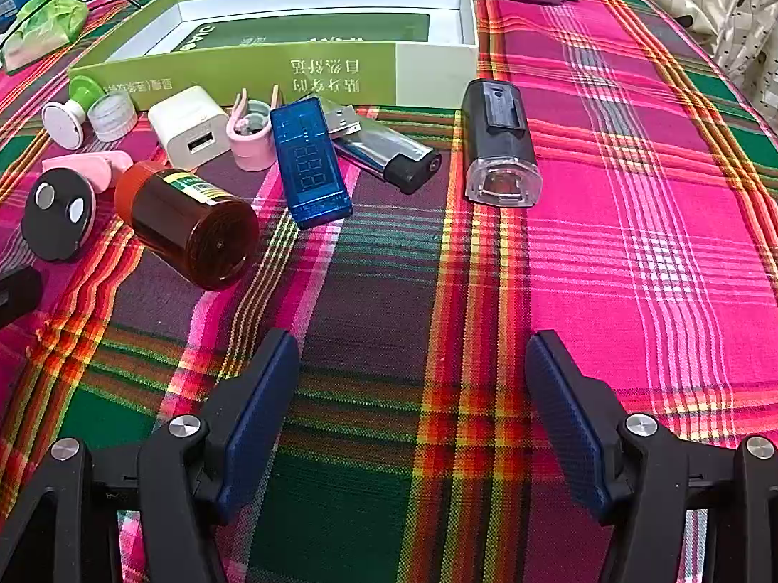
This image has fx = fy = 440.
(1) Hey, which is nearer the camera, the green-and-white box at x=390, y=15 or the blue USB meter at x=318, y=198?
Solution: The blue USB meter.
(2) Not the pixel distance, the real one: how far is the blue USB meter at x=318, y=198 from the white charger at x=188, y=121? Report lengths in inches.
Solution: ~3.1 inches.
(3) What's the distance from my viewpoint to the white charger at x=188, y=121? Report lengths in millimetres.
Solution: ~170 millimetres.
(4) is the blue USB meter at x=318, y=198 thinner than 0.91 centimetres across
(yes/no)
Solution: No.
